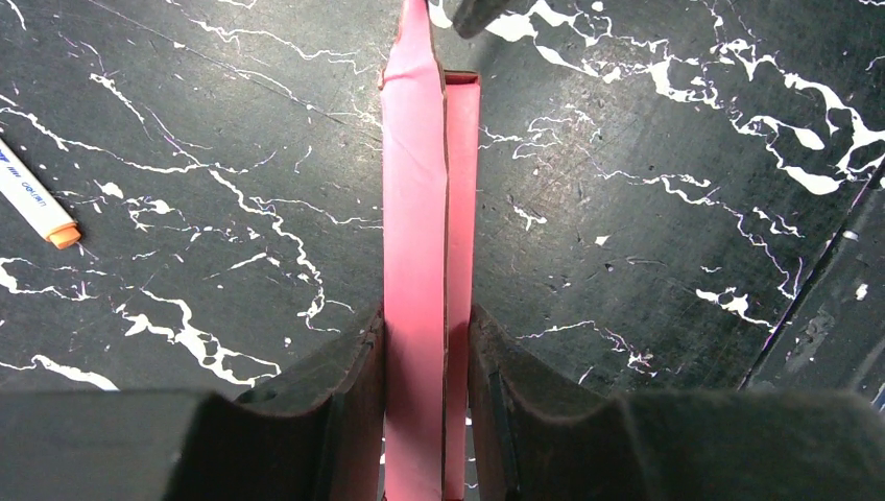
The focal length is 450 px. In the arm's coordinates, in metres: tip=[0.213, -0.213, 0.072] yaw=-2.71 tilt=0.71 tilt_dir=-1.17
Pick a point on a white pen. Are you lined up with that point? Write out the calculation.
White pen: pixel (34, 204)
Spot straight below the gripper: (427, 308)
Gap right in the image ≈ -0.165 m
Gap up in the image ≈ 0.033 m
Image right, in the arm's axes = (cos(yaw), sin(yaw)) = (cos(-2.71), sin(-2.71)) = (-0.908, -0.418)
Image up, in the arm's axes = (-sin(yaw), cos(yaw)) = (0.418, -0.908)
Move = gap right × image right + gap up × image up = -0.165 × (-0.908, -0.418) + 0.033 × (0.418, -0.908) = (0.164, 0.039) m
Goal = tip + move = (0.213, -0.213) + (0.164, 0.039) = (0.377, -0.174) m
Length of the move = √(0.164² + 0.039²) = 0.169 m
Lined up (within 0.02 m)? 0.169 ≥ 0.02, so no
